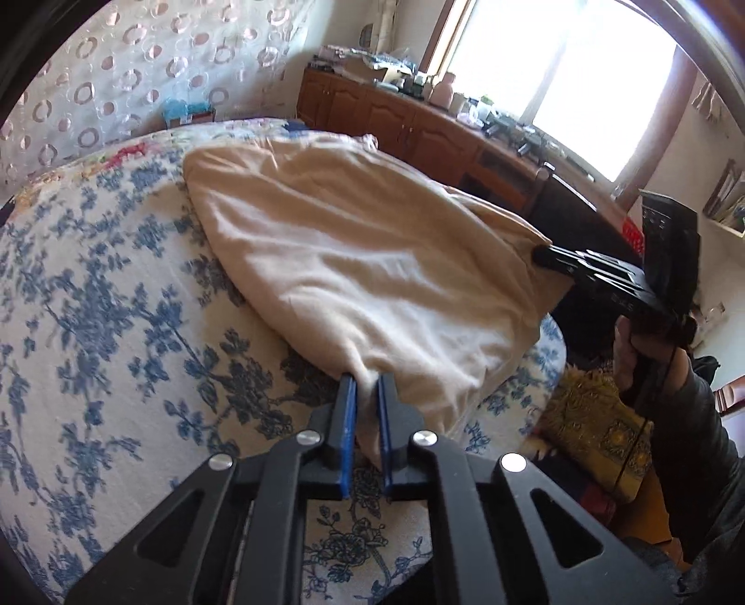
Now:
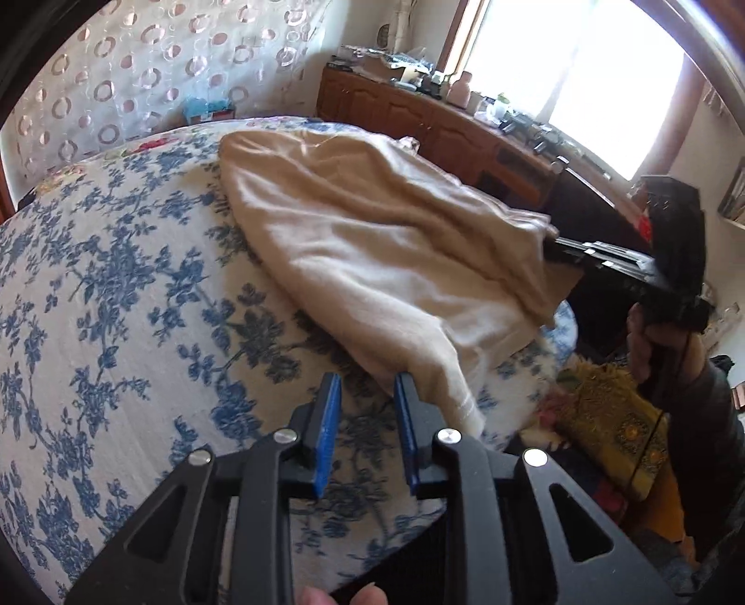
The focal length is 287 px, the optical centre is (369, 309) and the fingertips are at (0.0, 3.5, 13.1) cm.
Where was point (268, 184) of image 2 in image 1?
[246, 207]
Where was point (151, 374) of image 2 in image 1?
[140, 433]
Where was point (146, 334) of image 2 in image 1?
[130, 388]
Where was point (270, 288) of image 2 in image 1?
[254, 333]
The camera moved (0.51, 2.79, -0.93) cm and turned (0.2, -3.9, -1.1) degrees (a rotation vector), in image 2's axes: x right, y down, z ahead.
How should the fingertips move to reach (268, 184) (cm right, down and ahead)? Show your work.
Match in image 1: (246, 207)
Lens distortion: too large to triangulate
Depth ≈ 23.1 cm
Right of the camera ≈ -9.1 cm
Down from the camera ≈ -11.3 cm
Offset = (right, down, depth) - fingertips = (-9.1, -11.3, 23.1) - (0.0, 3.5, 13.1) = (-9.1, -14.8, 10.0) cm
Between the fingers? no
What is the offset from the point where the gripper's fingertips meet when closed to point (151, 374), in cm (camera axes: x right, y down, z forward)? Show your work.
Match in image 1: (140, 433)
Lens distortion: too large to triangulate
Depth ≈ 12.1 cm
Right of the camera ≈ -12.0 cm
Down from the camera ≈ 3.6 cm
Offset = (right, down, depth) - fingertips = (-12.0, 3.6, 12.1) - (0.0, 3.5, 13.1) = (-12.0, 0.1, -1.0) cm
Between the fingers? no
